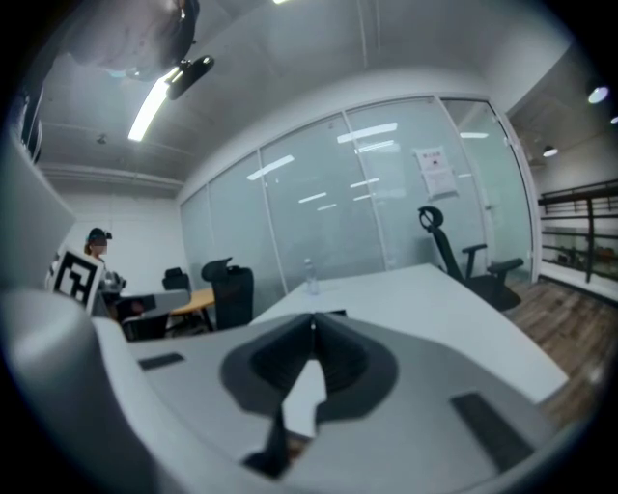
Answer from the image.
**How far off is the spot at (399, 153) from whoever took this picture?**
109.9 centimeters.

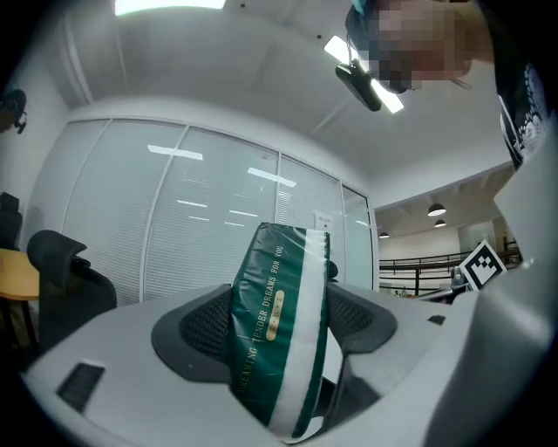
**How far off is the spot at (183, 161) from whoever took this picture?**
100.6 centimeters.

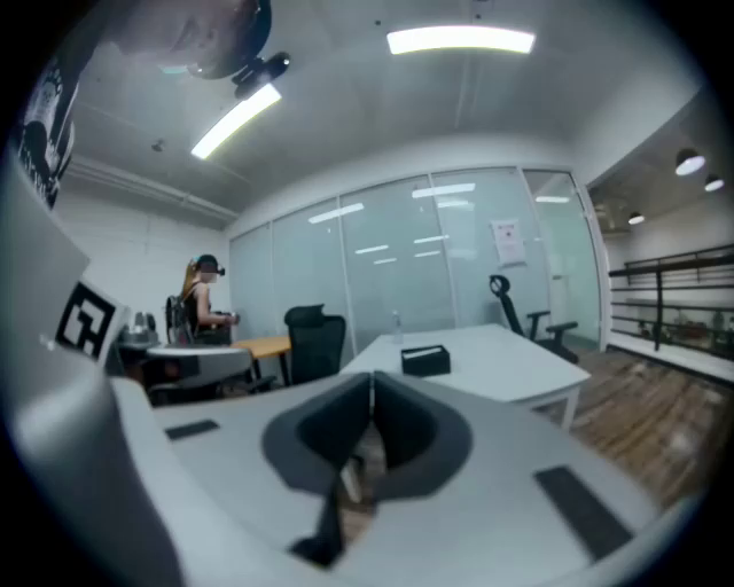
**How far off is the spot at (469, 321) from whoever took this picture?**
154.2 centimeters.

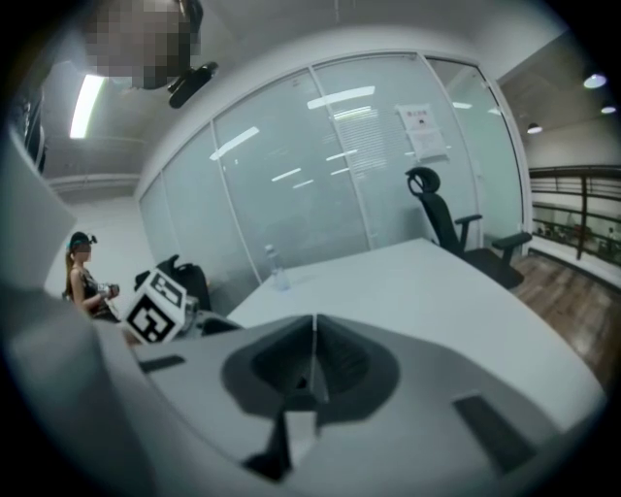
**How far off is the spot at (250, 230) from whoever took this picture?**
127.2 centimeters.

